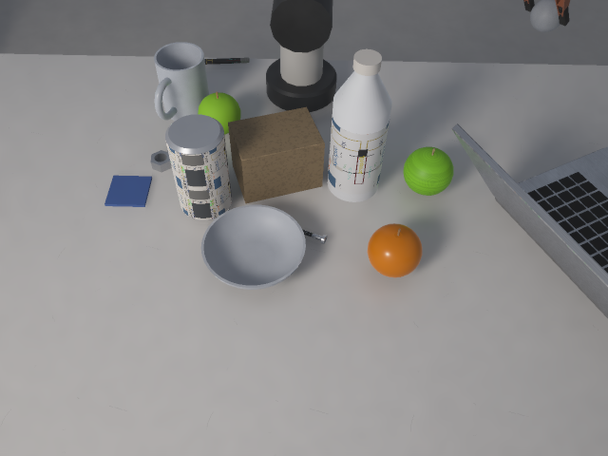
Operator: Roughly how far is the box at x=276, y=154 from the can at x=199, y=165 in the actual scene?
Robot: 9.8 cm
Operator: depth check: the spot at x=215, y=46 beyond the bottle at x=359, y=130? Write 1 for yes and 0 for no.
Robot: 1
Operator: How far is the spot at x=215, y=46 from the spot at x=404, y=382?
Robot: 173.3 cm
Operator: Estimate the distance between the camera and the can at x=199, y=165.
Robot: 64.6 cm
